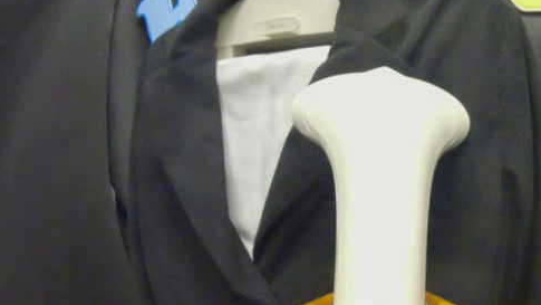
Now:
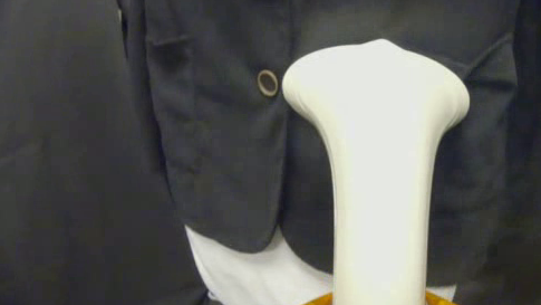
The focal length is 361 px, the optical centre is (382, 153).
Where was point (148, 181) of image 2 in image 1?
out of view
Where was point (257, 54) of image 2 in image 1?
out of view
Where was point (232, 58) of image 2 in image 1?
out of view
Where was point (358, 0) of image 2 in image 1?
out of view
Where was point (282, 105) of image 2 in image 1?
out of view
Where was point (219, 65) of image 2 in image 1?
out of view
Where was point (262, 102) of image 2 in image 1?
out of view
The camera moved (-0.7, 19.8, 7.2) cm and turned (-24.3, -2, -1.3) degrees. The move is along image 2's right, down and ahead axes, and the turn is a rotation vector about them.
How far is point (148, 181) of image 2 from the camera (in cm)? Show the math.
Same point in image 1: out of view, so can't triangulate
Estimated depth ≈ 95.9 cm
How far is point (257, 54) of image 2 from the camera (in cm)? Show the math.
Same point in image 1: out of view, so can't triangulate
Estimated depth ≈ 27.7 cm
